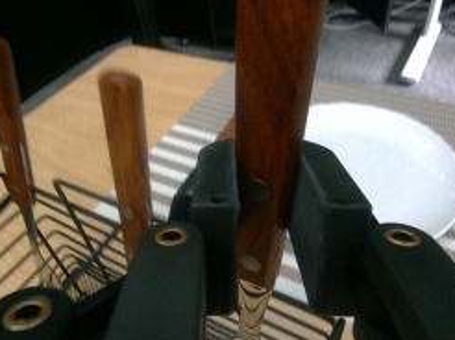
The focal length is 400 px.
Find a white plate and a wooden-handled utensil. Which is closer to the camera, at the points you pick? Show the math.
White plate: pixel (402, 161), depth ≈ 39.5 cm
Wooden-handled utensil: pixel (119, 85), depth ≈ 14.3 cm
Depths: 14.3 < 39.5
Closer to the camera: wooden-handled utensil
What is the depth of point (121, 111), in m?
0.15
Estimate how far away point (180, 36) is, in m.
1.57
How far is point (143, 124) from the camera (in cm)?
15.5
